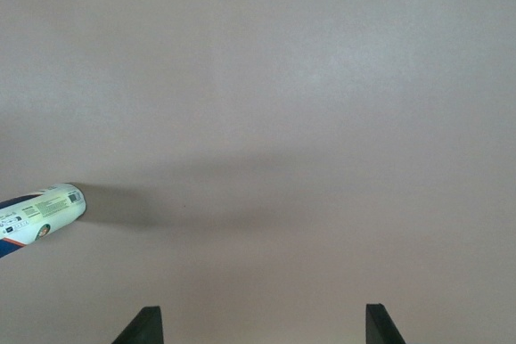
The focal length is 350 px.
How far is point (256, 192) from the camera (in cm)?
62.4
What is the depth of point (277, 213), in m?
0.633
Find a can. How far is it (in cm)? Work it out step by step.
Location: (36, 214)
Endpoints: (27, 194), (45, 234)
Span in the image = √((45 − 27)² + (234 − 194)²) = 44 px
Real span ≈ 7.1 cm
Depth = focal length × real span ÷ span in the image = 350 × 7.1 ÷ 44 = 56.5 cm
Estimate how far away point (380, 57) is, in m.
0.565
